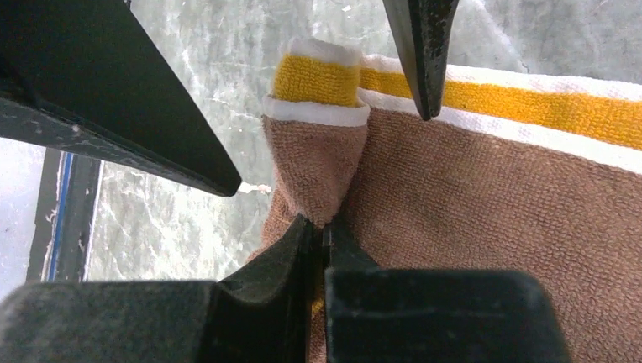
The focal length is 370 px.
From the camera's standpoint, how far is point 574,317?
108mm

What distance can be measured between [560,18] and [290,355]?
0.445ft

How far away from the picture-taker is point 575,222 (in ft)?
0.360

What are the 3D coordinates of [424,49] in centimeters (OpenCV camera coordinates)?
(2.4, -3.1, 8.4)

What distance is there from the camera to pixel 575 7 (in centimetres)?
11.8

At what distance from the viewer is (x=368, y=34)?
0.167 metres

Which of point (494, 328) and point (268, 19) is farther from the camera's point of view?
point (268, 19)

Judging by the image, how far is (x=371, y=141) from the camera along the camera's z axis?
5.99 inches

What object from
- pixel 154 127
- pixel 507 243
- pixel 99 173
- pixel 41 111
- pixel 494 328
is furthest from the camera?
pixel 99 173

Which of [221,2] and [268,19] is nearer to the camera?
[268,19]

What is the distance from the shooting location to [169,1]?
0.275m

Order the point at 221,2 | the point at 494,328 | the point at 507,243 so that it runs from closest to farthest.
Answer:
the point at 494,328, the point at 507,243, the point at 221,2

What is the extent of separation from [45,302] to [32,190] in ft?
1.463

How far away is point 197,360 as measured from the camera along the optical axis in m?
0.033

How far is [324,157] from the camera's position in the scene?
5.14 inches

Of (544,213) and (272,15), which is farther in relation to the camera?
(272,15)

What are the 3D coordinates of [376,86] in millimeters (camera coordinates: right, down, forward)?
(24, -40, 153)

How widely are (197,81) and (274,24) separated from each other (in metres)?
0.070

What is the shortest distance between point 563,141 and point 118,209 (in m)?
0.292

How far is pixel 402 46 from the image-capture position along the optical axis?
0.093 metres

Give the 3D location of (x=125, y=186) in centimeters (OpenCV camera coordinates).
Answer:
(-14.9, 0.3, 28.4)

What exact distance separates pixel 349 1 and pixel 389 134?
7.4cm

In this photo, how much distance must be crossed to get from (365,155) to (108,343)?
0.423 feet
